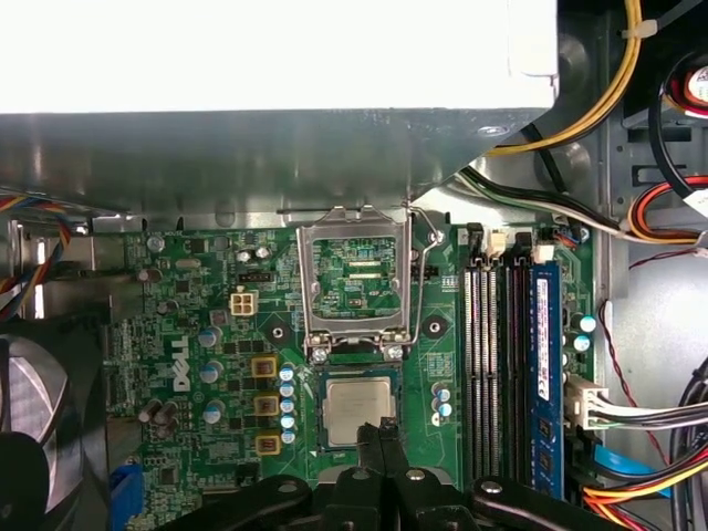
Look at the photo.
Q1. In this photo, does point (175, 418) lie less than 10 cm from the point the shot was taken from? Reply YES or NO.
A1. NO

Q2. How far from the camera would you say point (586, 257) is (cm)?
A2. approx. 21.7 cm

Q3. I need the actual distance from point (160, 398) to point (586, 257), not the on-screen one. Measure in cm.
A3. approx. 22.0 cm

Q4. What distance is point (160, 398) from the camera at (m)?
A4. approx. 0.209 m

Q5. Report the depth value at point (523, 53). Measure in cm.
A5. approx. 6.8 cm

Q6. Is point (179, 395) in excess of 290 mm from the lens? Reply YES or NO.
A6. NO

